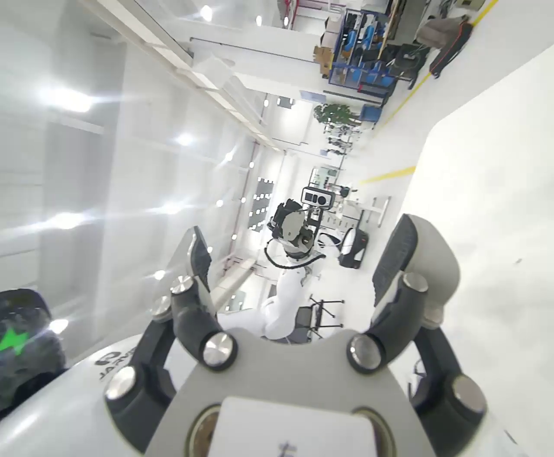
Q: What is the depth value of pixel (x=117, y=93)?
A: approximately 397.7 centimeters
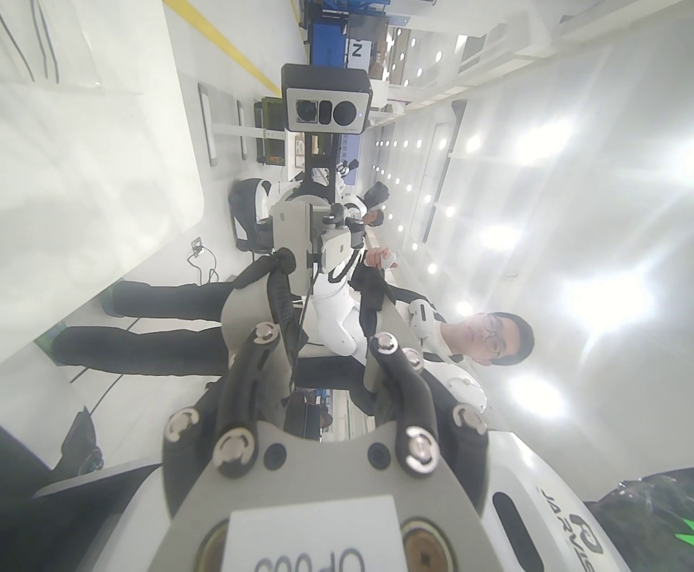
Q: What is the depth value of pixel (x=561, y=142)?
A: approximately 368.9 centimeters
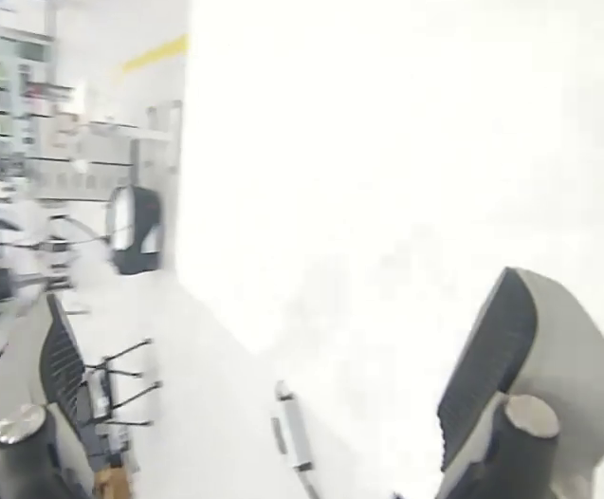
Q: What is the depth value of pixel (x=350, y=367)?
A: approximately 37.9 centimeters
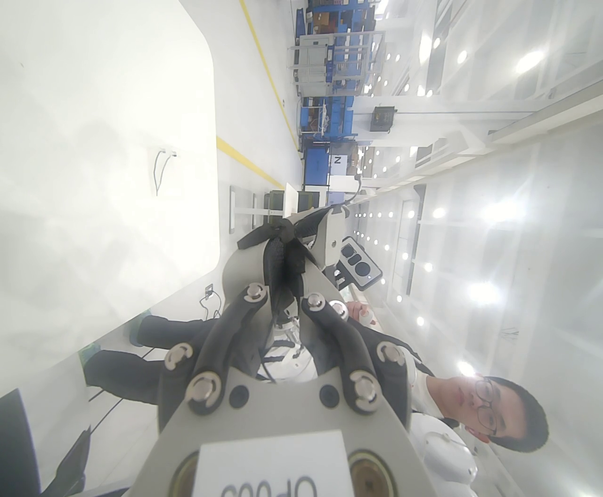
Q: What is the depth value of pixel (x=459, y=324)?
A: approximately 436.0 centimeters
